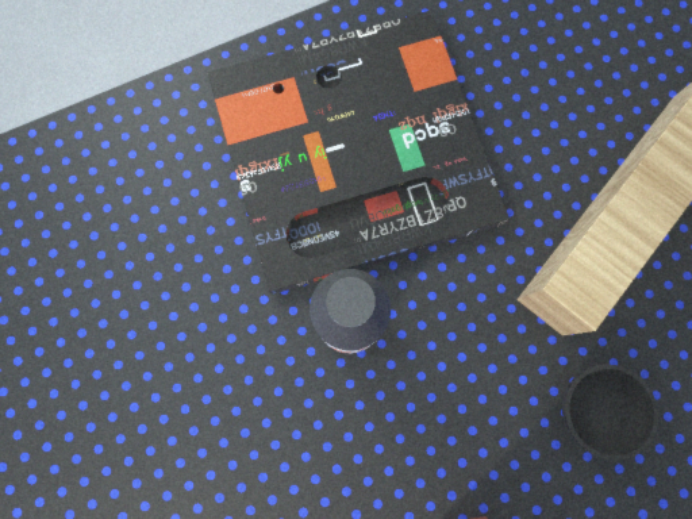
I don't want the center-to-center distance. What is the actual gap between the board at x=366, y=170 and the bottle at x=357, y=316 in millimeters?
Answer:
14 millimeters.
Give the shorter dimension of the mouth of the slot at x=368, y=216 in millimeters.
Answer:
42 millimeters.
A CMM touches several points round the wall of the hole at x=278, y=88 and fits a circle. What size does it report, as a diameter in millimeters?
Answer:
11 millimeters.
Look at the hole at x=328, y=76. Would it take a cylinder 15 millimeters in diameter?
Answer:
Yes.
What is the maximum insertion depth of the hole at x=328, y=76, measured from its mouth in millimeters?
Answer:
13 millimeters.
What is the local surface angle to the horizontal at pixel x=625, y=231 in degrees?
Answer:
0°.
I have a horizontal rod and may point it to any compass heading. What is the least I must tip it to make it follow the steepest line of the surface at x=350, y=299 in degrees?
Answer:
0°.
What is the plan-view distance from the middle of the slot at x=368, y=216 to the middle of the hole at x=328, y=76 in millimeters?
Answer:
138 millimeters.
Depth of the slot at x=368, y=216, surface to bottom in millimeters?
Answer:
15 millimeters.
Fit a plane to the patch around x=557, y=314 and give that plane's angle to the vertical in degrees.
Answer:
0°.
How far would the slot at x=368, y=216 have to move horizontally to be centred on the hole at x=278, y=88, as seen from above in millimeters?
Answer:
147 millimeters.
